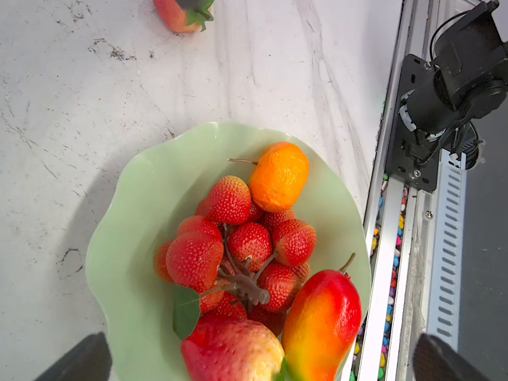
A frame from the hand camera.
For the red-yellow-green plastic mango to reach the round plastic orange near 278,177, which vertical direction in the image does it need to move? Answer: up
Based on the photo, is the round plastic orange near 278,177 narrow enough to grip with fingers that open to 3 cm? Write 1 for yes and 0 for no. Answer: 0
